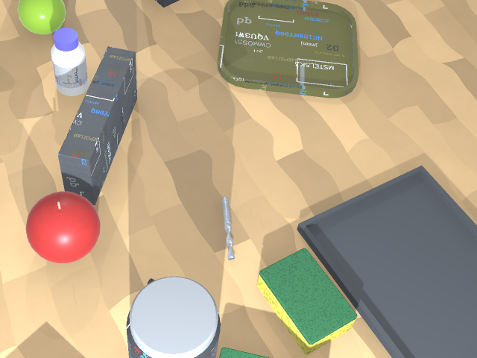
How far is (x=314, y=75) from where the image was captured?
0.981 metres

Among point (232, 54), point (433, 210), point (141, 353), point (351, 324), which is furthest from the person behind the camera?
point (232, 54)

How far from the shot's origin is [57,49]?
2.842ft

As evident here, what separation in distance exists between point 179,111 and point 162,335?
0.408 meters

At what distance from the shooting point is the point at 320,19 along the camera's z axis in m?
1.058

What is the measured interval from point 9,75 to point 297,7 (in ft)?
1.461

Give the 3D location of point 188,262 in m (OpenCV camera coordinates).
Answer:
(-0.056, 0.095, 0.782)

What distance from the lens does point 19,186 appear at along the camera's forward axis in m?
0.824

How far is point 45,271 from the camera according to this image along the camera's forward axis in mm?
759

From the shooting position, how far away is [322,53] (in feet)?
3.316

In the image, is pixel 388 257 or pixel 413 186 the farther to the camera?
pixel 413 186

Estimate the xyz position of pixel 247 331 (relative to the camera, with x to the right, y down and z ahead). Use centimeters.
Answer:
(0.9, 16.4, 73.8)

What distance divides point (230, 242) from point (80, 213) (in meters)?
0.176

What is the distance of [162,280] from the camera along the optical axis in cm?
61.0

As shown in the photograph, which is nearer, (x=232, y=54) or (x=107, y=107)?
(x=107, y=107)

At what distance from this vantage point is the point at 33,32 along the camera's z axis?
0.968 metres

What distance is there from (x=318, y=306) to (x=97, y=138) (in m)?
0.306
